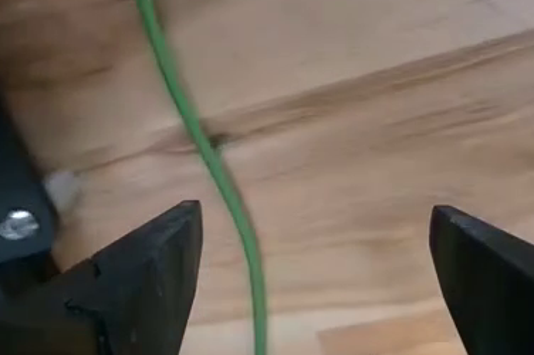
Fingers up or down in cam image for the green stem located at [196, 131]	up
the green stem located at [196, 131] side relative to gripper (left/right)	left
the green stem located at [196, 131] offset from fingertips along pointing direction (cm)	4
